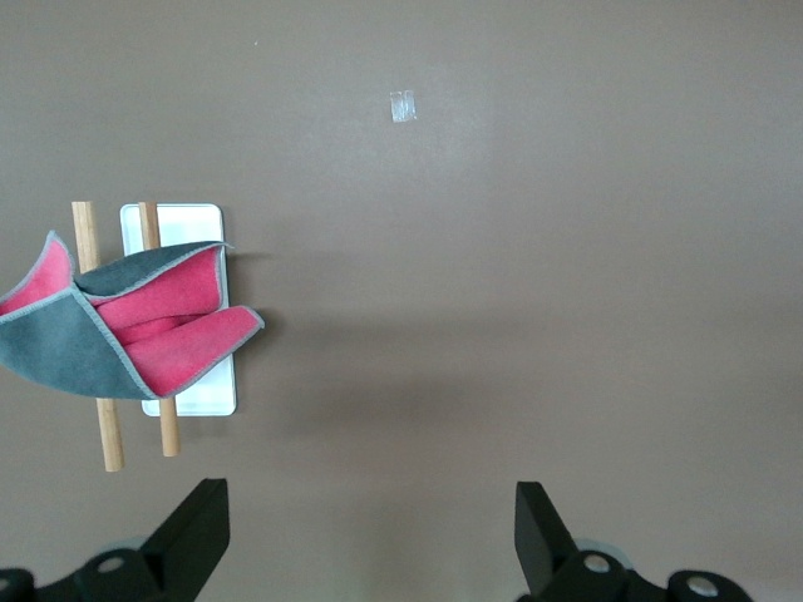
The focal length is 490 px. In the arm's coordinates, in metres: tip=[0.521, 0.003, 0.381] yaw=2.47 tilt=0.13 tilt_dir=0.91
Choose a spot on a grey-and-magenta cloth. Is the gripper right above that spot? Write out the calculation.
Grey-and-magenta cloth: at (132, 329)
Going straight down, the gripper lands at: (395, 287)
Error right in the image ≈ -0.224 m
Error up in the image ≈ -0.006 m
Image right, in the arm's axes = (cos(yaw), sin(yaw)) = (cos(2.47), sin(2.47)) = (-0.783, 0.622)
Image up, in the arm's axes = (-sin(yaw), cos(yaw)) = (-0.622, -0.783)
Move = error right * image right + error up * image up = -0.224 * (-0.783, 0.622) + (-0.006) * (-0.622, -0.783) = (0.179, -0.135) m
Goal = tip + move = (0.521, 0.003) + (0.179, -0.135) = (0.700, -0.132) m
Length of the move = sqrt(0.179^2 + (-0.135)^2) = 0.224 m
Lined up (within 0.02 m)? 0.224 >= 0.02, so no
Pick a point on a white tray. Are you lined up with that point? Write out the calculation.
White tray: at (185, 222)
Going straight down, the gripper lands at: (395, 287)
Error right in the image ≈ -0.222 m
Error up in the image ≈ 0.078 m
Image right, in the arm's axes = (cos(yaw), sin(yaw)) = (cos(2.47), sin(2.47)) = (-0.783, 0.622)
Image up, in the arm's axes = (-sin(yaw), cos(yaw)) = (-0.622, -0.783)
Move = error right * image right + error up * image up = -0.222 * (-0.783, 0.622) + 0.078 * (-0.622, -0.783) = (0.125, -0.199) m
Goal = tip + move = (0.521, 0.003) + (0.125, -0.199) = (0.646, -0.196) m
Length of the move = sqrt(0.125^2 + (-0.199)^2) = 0.235 m
Lined up (within 0.02 m)? 0.235 >= 0.02, so no
